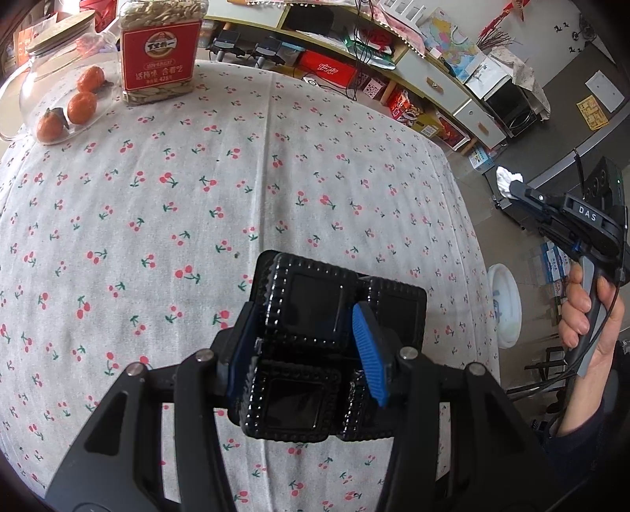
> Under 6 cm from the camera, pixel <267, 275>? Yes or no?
No.
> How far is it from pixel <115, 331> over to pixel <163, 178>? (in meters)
0.129 m.
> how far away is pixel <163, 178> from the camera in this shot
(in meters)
0.175 m.
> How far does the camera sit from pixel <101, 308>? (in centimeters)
12.2 cm.
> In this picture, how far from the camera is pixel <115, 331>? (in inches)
4.8 in.
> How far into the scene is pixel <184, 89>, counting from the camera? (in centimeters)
20.8 cm.
